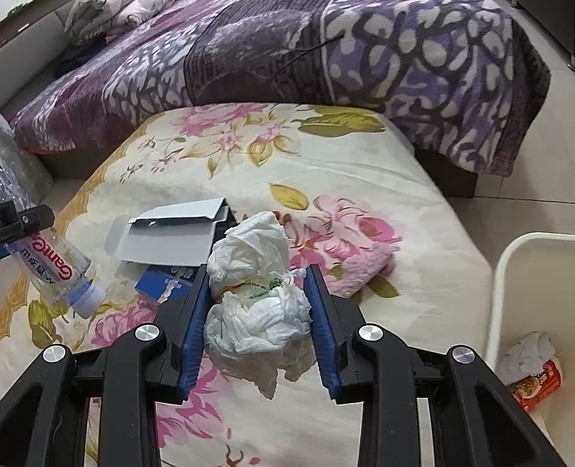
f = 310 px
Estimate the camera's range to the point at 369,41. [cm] About 34.9 centimeters.
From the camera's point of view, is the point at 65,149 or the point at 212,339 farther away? The point at 65,149.
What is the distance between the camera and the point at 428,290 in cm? About 21.6 centimeters.
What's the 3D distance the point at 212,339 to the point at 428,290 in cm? About 17.3 centimeters.
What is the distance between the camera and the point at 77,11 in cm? About 108.0 centimeters.
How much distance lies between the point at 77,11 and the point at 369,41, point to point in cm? About 170.5 centimeters.
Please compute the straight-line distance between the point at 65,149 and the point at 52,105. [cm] About 17.6 centimeters.
